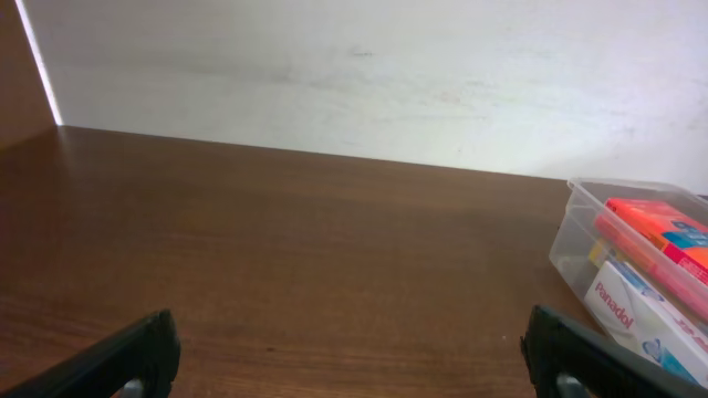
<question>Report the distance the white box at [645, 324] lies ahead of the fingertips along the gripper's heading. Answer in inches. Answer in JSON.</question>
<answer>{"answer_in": 5.8}</answer>
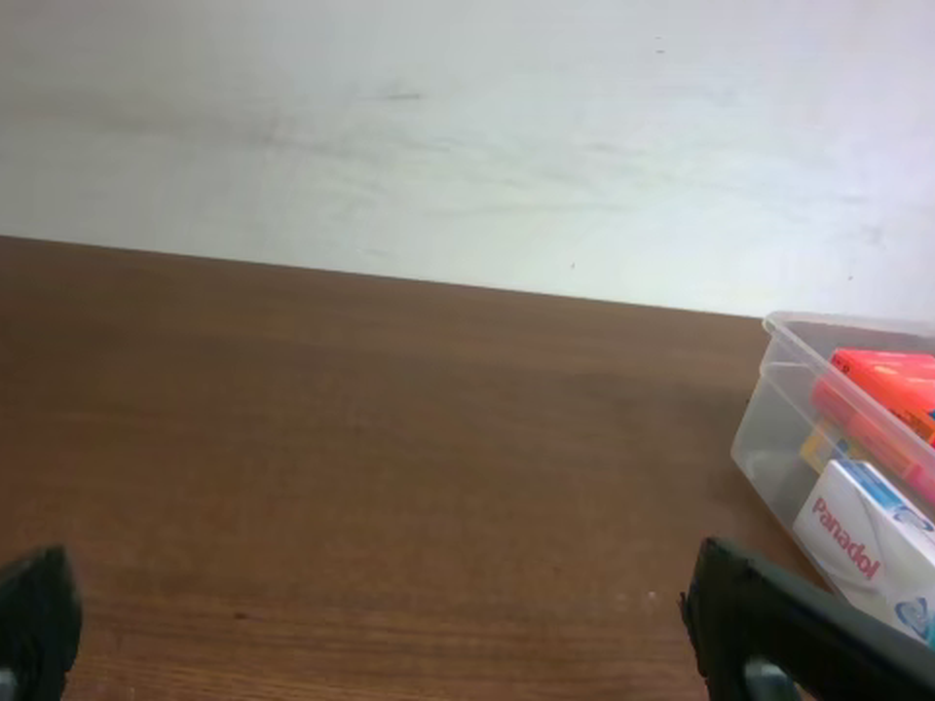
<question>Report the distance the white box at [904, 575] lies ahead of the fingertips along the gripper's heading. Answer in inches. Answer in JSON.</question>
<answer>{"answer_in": 5.7}</answer>
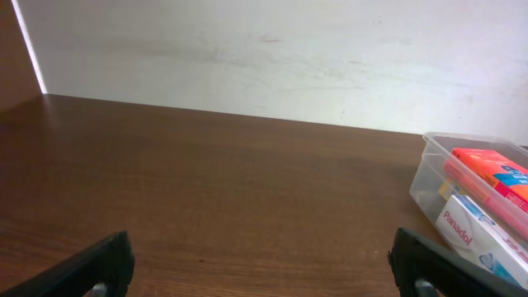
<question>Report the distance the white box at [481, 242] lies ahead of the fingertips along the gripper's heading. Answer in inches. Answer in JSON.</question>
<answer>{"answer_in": 5.8}</answer>
